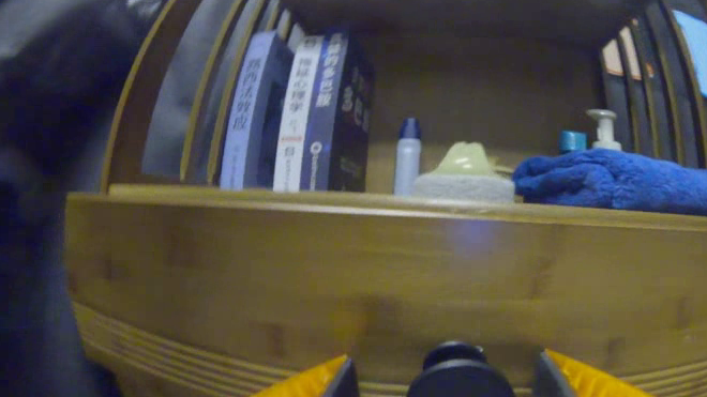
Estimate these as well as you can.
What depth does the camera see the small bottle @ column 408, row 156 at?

The camera is 44cm from the small bottle @ column 408, row 156.

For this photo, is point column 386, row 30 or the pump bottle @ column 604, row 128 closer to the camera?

The pump bottle @ column 604, row 128.

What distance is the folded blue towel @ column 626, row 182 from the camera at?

The depth is 18cm.

